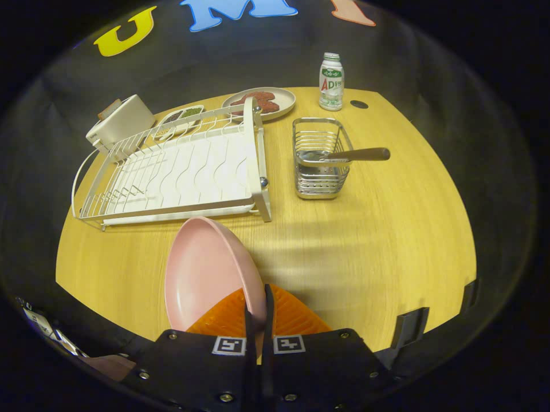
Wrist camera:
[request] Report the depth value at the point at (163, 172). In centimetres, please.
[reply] Roughly 35.7 centimetres.
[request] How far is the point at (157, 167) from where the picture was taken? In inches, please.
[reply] Roughly 14.5 inches from the viewpoint.
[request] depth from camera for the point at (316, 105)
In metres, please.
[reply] The point at (316, 105) sits about 0.451 metres away.
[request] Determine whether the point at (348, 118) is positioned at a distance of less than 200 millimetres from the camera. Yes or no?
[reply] No
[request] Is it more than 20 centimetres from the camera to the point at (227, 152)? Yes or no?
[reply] Yes
